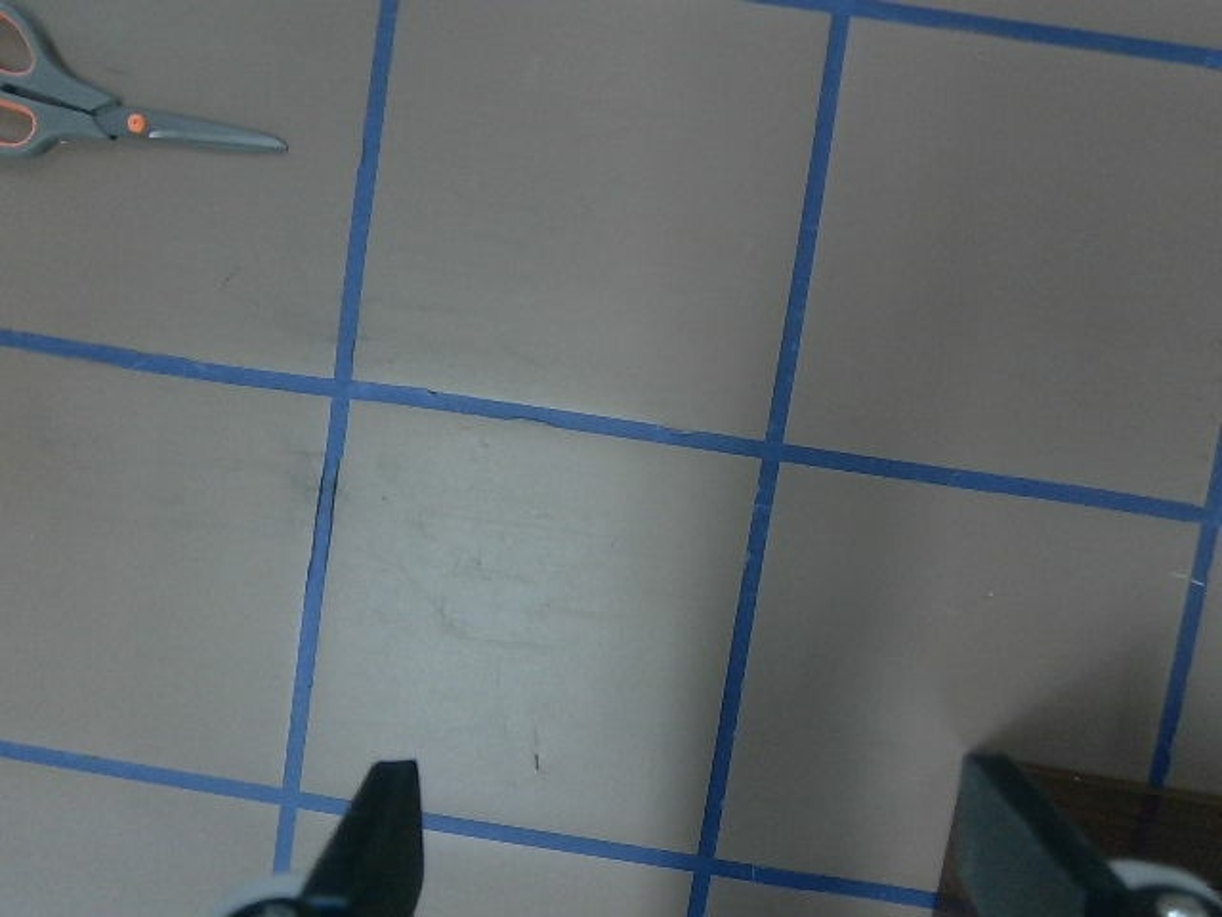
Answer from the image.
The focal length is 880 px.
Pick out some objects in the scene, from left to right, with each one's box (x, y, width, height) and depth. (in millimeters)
- gray scissors: [0, 0, 286, 157]; 476 mm
- brown wooden box: [936, 764, 286, 153]; 472 mm

